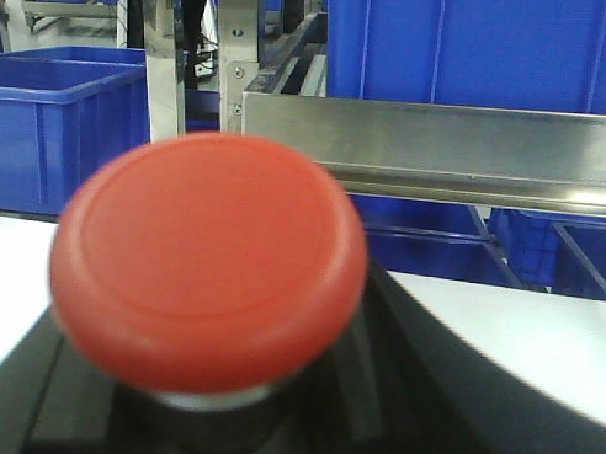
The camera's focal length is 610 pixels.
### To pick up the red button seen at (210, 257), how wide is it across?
Maybe 3.9 cm.

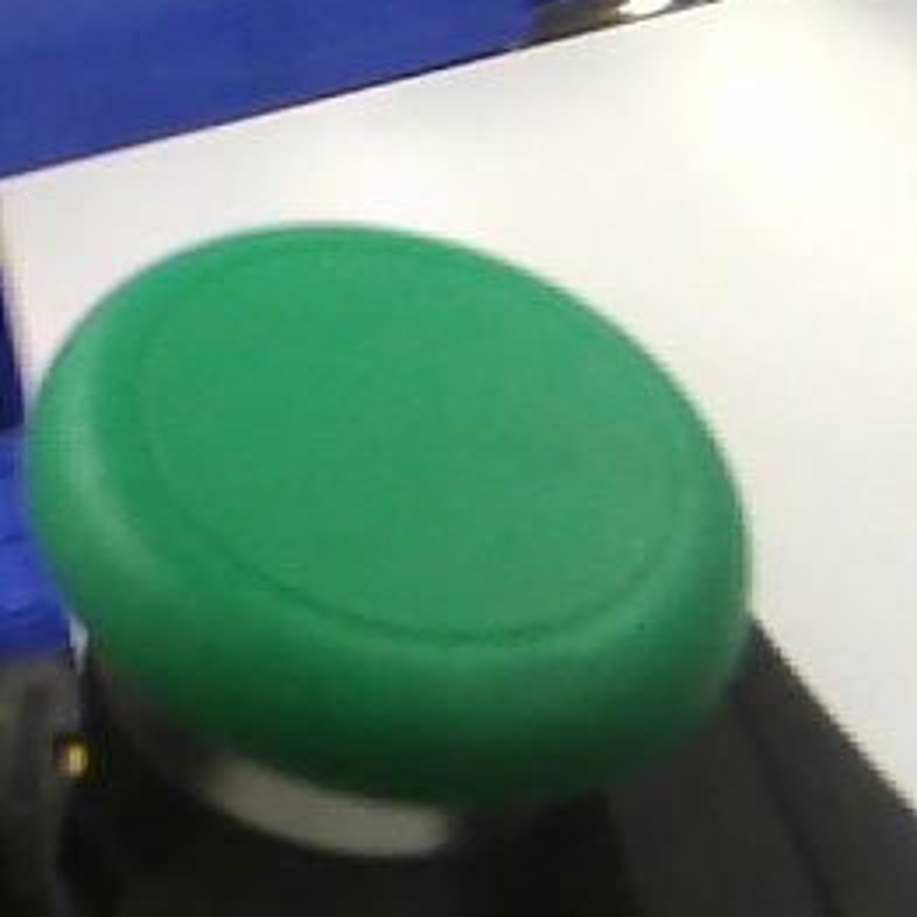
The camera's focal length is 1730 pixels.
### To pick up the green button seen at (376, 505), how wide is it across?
Maybe 3.7 cm.

